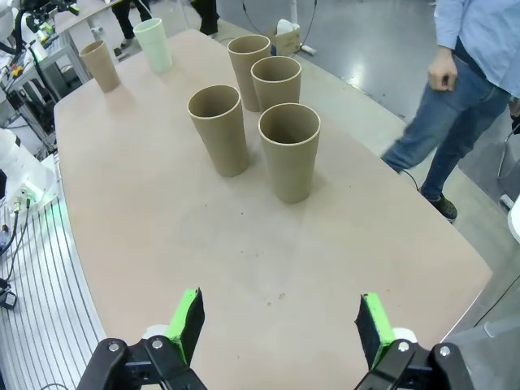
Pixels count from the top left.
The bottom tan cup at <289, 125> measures 73 mm across.
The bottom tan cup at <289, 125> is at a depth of 444 mm.
